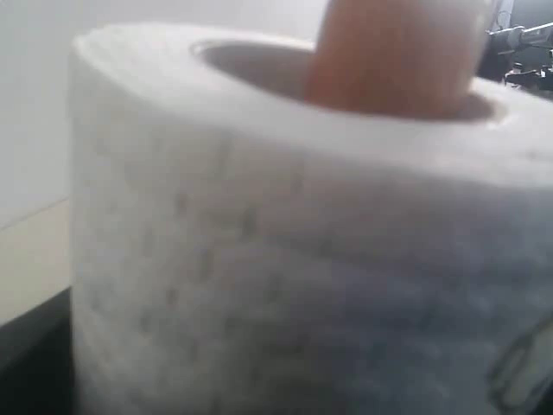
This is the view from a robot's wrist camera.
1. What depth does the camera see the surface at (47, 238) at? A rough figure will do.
47 centimeters
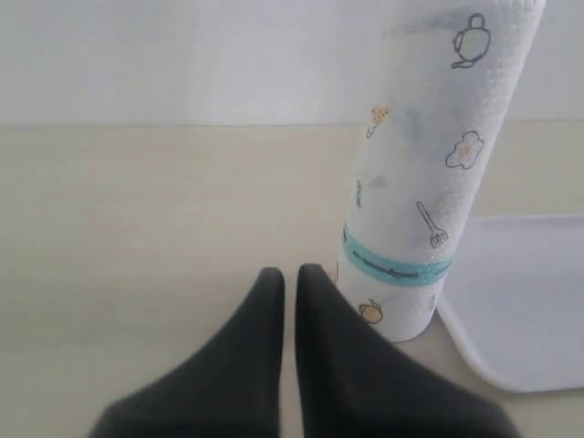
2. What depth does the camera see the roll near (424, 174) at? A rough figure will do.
26 centimeters
